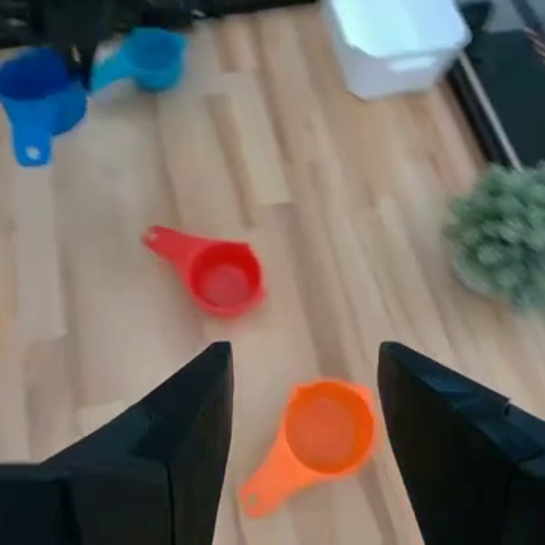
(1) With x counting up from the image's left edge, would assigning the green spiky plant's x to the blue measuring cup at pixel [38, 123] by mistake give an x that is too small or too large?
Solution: too large
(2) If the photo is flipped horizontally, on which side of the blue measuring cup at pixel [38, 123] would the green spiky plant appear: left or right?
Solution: left
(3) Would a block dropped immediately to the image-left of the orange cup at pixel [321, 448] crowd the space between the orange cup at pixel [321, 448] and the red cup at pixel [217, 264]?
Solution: yes
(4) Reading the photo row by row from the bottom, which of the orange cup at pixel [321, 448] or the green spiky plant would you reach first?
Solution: the orange cup
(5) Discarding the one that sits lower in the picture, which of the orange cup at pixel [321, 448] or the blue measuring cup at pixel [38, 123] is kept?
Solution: the blue measuring cup
